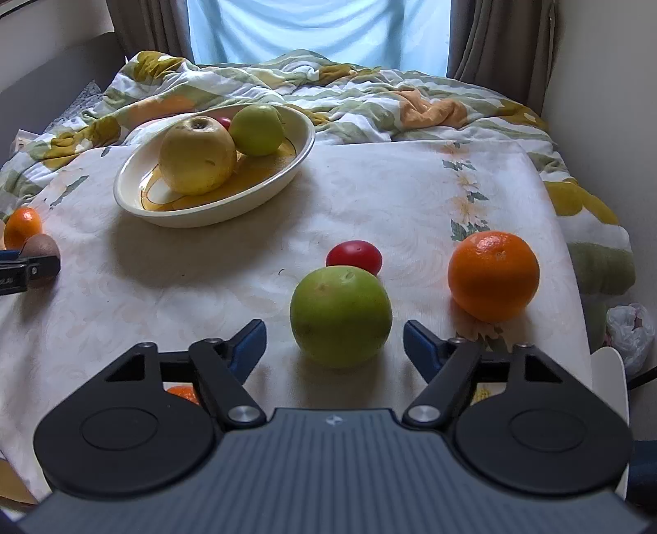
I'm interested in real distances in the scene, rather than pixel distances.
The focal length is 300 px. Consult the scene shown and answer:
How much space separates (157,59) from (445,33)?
4.006 feet

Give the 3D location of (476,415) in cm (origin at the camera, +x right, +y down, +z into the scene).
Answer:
(3.0, 3.4, 5.2)

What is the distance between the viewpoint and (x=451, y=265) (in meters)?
0.175

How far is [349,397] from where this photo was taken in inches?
5.71

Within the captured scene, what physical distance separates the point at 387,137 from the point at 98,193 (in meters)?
0.577

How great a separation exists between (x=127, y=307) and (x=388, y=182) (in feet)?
0.761

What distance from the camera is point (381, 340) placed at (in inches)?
4.95

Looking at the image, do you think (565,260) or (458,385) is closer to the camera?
(458,385)

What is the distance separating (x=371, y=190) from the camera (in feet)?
0.826

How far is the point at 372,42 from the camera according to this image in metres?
1.162

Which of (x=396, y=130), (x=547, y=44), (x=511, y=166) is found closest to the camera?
(x=511, y=166)

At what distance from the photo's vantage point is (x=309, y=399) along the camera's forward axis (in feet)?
0.474

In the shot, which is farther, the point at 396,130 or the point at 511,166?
the point at 396,130

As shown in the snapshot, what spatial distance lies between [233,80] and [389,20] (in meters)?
0.795

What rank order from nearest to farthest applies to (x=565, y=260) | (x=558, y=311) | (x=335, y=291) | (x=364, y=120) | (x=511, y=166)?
(x=335, y=291) → (x=558, y=311) → (x=565, y=260) → (x=511, y=166) → (x=364, y=120)

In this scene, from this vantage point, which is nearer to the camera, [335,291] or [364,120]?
[335,291]

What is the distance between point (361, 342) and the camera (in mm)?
120

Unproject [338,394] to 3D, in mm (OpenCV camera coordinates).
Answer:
(3, 73, 146)

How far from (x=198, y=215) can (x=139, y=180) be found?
125 mm

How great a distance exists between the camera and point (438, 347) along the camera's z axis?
0.097m

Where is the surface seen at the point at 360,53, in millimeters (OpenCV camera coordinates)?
(131, -930, 1211)

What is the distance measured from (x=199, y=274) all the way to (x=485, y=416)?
19.3 cm

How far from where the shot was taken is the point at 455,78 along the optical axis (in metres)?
1.103
